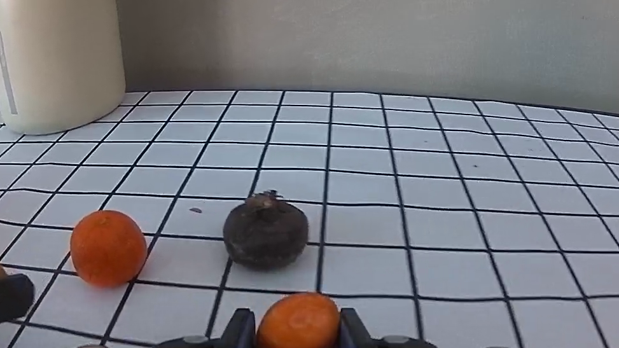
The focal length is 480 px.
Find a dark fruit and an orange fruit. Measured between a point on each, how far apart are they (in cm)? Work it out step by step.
Dark fruit: pixel (266, 230), depth ≈ 23.8 cm
Orange fruit: pixel (107, 242), depth ≈ 22.0 cm
Gap across the image ≈ 7.8 cm
Depth gap = 23.8 - 22.0 = 1.8 cm
Distance = √(gap across the image² + depth gap²) = √(7.8² + 1.8²) = 8.0 cm
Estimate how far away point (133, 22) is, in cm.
47.7
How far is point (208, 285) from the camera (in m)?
0.237
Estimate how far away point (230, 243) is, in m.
0.241
